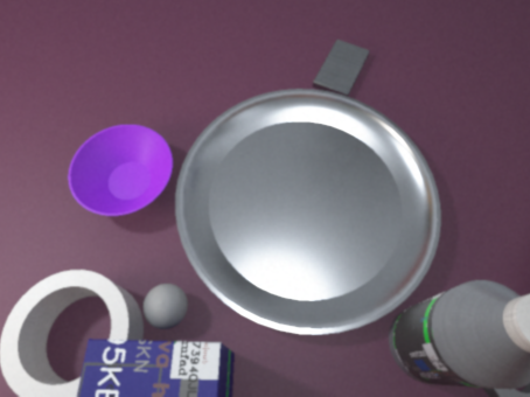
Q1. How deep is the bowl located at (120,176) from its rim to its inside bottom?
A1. Approx. 3.1 cm.

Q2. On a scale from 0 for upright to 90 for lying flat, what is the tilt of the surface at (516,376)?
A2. Approx. 30 degrees.

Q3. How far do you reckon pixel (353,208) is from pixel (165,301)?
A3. Approx. 21.1 cm.

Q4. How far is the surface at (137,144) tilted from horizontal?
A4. Approx. 46 degrees.

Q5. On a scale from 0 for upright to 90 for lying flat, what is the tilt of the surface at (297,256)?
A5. Approx. 90 degrees.

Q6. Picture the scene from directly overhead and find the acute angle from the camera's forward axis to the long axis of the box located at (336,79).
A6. Approx. 25 degrees.

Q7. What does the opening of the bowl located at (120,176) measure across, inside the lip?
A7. Approx. 10.4 cm.

